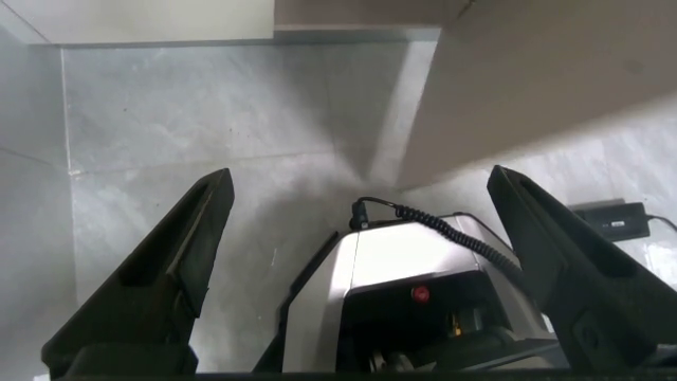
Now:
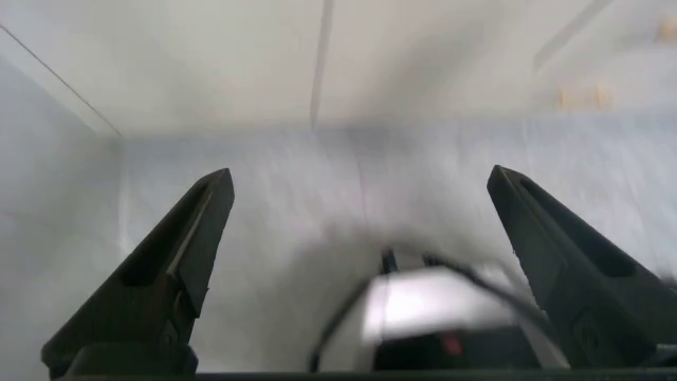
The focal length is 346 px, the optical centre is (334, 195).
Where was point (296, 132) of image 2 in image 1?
[257, 54]
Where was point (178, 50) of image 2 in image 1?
out of view
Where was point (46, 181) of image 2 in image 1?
out of view
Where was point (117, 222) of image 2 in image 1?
[62, 152]
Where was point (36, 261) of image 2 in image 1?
out of view
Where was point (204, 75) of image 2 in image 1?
out of view
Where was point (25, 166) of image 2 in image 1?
out of view
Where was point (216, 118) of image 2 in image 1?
[162, 30]
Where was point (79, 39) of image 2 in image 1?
out of view
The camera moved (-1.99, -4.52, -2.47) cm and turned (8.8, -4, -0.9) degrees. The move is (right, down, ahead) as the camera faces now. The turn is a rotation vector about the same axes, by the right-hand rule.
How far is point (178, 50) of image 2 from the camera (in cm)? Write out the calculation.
Same point in image 1: out of view, so can't triangulate
Depth ≈ 50.4 cm
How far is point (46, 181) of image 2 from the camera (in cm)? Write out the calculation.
Same point in image 1: out of view, so can't triangulate
Depth ≈ 54.0 cm
